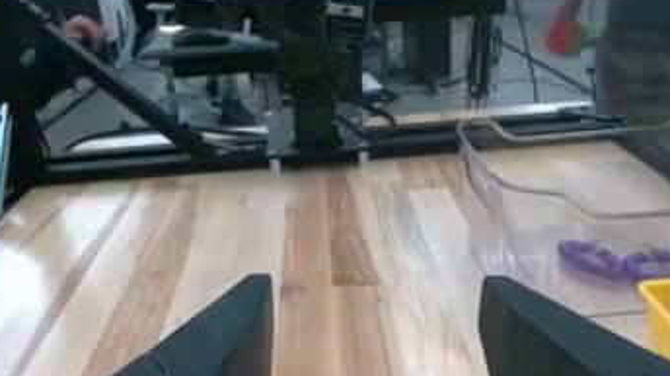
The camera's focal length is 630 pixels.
**Question:** quick q: pixel (345, 289) farther from cam than pixel (285, 369)?
**Answer:** yep

**Question:** quick q: pixel (563, 287) farther from cam than pixel (285, 90)?
**Answer:** nope

**Question:** 1000 mm: is pixel (320, 106) farther than that from the camera?
**Answer:** nope

**Question:** how far away is pixel (199, 152) from the camera in this shot
A rough figure will do.
**Answer:** 783 mm

**Question:** What's the straight distance from pixel (563, 287) over to pixel (659, 139)? A rough figure will do.
**Answer:** 323 mm

**Question:** What depth does the camera see pixel (659, 139) at? A rough figure will do.
**Answer:** 706 mm

**Question:** Next, the distance between pixel (320, 106) and pixel (285, 369). A rough figure will do.
**Answer:** 400 mm

